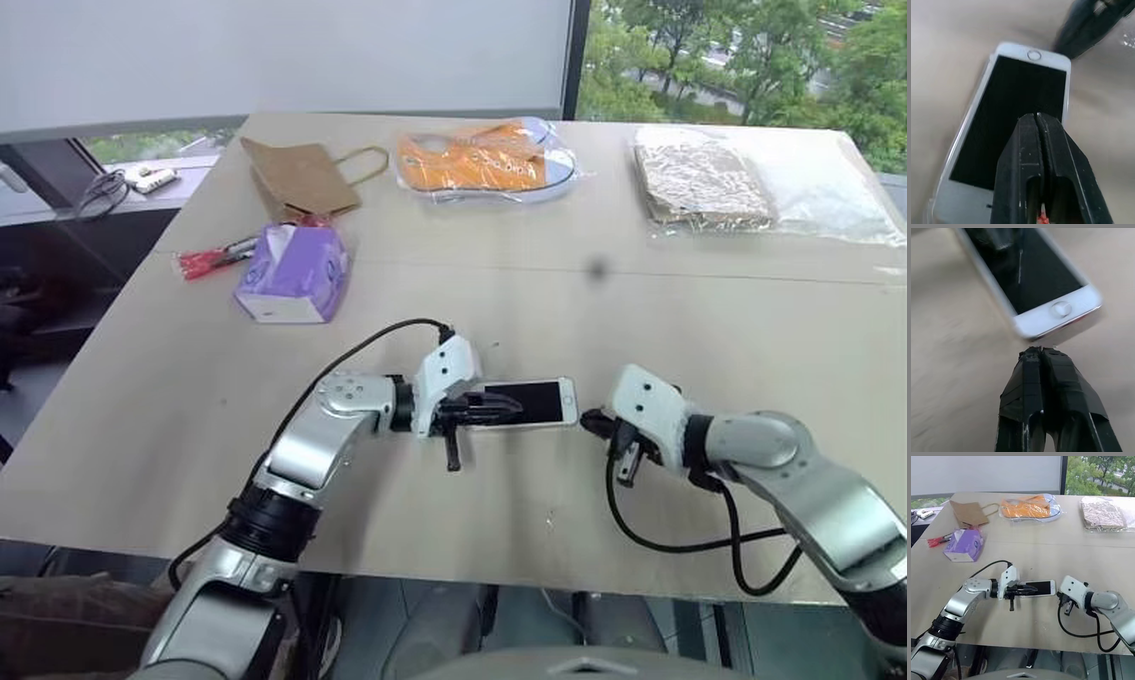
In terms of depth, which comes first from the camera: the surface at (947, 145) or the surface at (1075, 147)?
The surface at (1075, 147).
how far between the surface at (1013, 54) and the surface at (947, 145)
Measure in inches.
Roughly 3 in.
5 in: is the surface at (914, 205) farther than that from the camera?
No.
